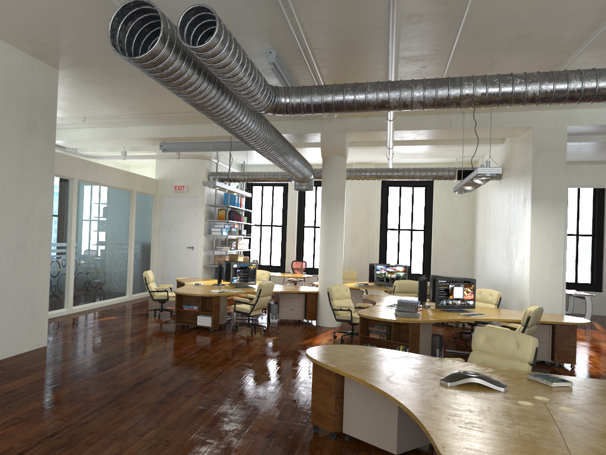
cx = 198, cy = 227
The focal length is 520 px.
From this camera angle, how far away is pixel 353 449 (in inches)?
185

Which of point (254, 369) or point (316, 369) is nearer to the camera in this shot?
point (316, 369)

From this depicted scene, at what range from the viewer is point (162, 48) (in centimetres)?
448

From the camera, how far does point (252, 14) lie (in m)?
6.08

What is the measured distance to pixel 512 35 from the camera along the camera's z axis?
6404 mm

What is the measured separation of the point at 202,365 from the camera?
24.6 feet

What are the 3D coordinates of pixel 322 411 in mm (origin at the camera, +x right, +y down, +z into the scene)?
(1184, 1744, 4982)

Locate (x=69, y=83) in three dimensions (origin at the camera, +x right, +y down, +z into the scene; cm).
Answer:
(-227, -253, 925)

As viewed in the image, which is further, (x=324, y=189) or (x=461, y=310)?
(x=324, y=189)

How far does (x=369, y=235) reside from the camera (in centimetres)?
1714

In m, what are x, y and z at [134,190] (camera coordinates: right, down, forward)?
(-1.76, -1.02, 14.51)

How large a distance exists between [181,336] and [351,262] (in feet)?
31.0

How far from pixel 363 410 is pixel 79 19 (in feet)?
17.7

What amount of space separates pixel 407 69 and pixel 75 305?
8.40 meters

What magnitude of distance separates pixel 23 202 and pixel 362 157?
11488 millimetres

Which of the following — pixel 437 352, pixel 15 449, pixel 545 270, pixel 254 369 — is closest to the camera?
pixel 15 449

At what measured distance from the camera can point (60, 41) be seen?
7.17 metres

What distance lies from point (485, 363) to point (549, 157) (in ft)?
20.5

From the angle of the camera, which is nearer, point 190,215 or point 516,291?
point 516,291

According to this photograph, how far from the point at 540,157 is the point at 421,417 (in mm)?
8490

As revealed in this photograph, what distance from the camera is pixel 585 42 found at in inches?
257

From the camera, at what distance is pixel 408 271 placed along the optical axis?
44.1 feet

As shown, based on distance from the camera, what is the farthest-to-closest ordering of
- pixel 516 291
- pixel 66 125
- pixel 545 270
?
1. pixel 66 125
2. pixel 516 291
3. pixel 545 270
